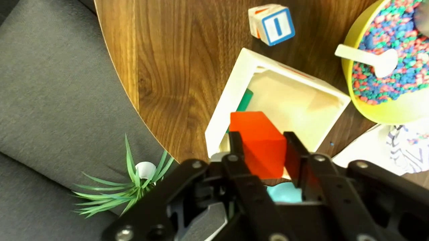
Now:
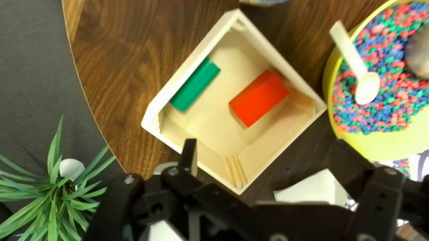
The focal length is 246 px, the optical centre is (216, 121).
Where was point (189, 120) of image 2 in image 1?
hidden
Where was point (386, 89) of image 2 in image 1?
[405, 56]
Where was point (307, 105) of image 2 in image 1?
[333, 100]
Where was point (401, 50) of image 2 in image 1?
[410, 21]
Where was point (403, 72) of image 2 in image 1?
[417, 38]
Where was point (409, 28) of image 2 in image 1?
[413, 3]
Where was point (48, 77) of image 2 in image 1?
[100, 104]
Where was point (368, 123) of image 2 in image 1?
[394, 88]
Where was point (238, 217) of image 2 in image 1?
on the gripper
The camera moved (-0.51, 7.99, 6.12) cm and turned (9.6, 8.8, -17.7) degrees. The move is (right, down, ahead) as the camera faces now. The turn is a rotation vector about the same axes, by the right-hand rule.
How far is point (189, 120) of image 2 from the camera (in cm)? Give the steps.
In image 1: hidden, so can't triangulate
Depth ≈ 29.7 cm
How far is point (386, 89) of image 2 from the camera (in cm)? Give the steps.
In image 1: (405, 56)
Lens distortion: small
With the camera's turn undone = (405, 56) rotated by (-9.6, -8.8, 17.7) degrees = (353, 150)
Disparity in y = 150 - 89 = 61 px
Pixels from centre = 150 - 121 = 29 px
Depth = (focal length × move down - pixels from centre × move ahead) / disparity = (246 × 7.99 - 29 × 6.12) / 61 = (1965.54 - 177.48) / 61 = 1788.06 / 61 = 29.3 cm
